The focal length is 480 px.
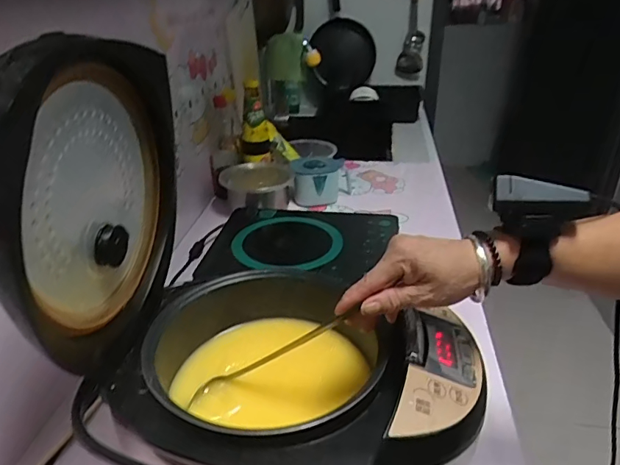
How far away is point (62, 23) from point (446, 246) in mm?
581

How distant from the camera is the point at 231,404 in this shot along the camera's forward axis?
0.474 meters

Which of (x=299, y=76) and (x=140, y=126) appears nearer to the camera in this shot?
(x=140, y=126)

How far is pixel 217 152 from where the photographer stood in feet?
3.714

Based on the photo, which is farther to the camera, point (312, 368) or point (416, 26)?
point (416, 26)

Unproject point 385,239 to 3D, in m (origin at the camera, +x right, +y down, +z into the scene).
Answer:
(0.142, 0.014, 0.914)

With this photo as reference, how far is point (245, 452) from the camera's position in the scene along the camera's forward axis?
0.370 metres

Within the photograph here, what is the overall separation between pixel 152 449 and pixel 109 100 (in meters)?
0.301

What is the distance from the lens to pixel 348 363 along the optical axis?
516 mm

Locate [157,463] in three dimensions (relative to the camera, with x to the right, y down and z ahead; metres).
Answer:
(-0.121, 0.184, 0.376)

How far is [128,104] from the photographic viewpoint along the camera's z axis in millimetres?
460

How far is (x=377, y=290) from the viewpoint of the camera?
40.0 cm

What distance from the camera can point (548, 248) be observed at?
15.03 inches

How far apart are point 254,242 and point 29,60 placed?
0.656 metres

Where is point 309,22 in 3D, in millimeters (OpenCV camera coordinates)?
(-3, -769, 1773)

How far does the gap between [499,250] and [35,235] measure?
1.164 ft

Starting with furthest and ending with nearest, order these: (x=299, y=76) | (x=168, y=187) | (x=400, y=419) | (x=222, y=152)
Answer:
(x=299, y=76) > (x=222, y=152) > (x=168, y=187) > (x=400, y=419)

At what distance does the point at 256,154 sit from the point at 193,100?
22.1 cm

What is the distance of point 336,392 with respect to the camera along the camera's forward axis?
488mm

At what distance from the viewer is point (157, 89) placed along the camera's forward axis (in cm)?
47.5

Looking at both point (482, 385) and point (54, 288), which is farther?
point (482, 385)

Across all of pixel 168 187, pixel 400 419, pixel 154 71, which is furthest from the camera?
pixel 168 187

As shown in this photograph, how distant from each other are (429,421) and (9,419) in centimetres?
47.6
